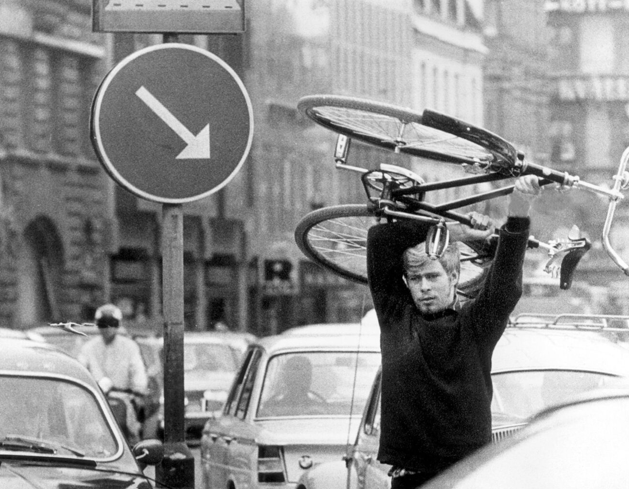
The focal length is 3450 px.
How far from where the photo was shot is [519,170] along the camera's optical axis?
1065cm

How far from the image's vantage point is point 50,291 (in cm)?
6826

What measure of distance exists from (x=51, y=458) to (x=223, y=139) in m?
2.64

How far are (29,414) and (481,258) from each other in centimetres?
203

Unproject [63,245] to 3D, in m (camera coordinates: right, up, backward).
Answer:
(-5.09, -0.03, -70.09)

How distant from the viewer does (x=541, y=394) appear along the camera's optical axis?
1348cm

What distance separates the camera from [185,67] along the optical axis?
14.7 m

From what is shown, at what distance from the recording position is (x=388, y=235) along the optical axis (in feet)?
35.1

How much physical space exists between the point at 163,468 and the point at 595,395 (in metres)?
7.24

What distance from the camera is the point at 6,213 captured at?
2519 inches

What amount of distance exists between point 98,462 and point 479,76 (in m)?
32.8

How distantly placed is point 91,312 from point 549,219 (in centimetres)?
3810

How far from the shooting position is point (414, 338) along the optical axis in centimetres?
1026

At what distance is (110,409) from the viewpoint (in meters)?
13.8

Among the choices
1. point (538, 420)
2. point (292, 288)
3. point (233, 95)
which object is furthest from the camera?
point (292, 288)

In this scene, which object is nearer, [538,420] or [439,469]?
[538,420]

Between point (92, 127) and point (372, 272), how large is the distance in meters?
3.98

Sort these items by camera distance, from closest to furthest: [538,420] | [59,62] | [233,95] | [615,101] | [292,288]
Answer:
[538,420], [233,95], [615,101], [292,288], [59,62]

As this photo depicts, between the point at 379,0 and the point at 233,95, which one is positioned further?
the point at 379,0

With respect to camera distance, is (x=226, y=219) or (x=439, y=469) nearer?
(x=439, y=469)

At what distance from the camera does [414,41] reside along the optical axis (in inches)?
2157

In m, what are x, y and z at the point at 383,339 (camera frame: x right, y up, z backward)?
(0.21, -0.29, -10.44)

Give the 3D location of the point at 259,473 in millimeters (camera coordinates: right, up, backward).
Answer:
(-290, -1199, -18089)
